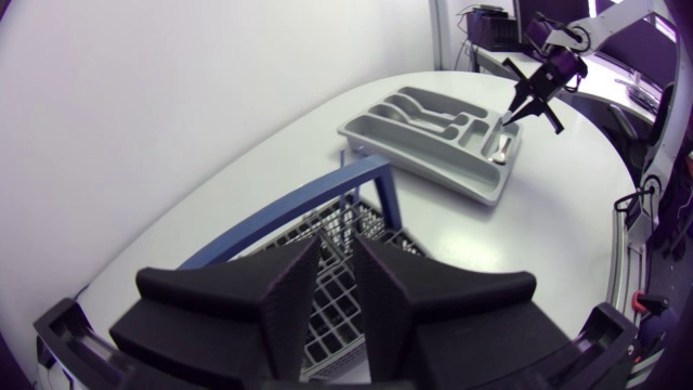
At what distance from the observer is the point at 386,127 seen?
53.2 cm

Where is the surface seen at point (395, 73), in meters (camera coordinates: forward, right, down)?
(1.041, 0.275, -0.479)

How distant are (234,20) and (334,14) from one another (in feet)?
1.165

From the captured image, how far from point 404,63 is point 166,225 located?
3.795ft

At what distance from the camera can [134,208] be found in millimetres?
486

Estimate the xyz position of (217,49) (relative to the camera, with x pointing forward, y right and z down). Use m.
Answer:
(0.509, -0.302, -0.323)

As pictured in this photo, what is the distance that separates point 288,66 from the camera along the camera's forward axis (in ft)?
2.229

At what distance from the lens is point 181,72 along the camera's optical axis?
1.541 feet

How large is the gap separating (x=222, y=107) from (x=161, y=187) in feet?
0.894

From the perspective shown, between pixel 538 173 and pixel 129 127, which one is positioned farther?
pixel 129 127

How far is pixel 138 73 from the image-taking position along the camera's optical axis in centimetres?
38.8

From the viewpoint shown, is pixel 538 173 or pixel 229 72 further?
pixel 229 72

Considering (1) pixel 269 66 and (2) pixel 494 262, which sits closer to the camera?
(2) pixel 494 262

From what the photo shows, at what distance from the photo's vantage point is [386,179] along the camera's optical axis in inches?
7.40

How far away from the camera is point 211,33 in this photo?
0.479 m

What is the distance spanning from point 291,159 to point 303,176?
0.080 m

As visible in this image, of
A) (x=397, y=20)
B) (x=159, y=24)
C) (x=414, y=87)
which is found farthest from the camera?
(x=397, y=20)

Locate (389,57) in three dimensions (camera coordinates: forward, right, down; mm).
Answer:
(976, 233, -524)

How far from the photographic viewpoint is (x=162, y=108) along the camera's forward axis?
47.1cm

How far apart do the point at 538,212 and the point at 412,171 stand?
0.258 meters

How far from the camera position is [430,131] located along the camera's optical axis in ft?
1.703

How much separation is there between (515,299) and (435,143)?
1.491 feet

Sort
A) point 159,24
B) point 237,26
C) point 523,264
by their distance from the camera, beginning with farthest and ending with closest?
1. point 237,26
2. point 159,24
3. point 523,264
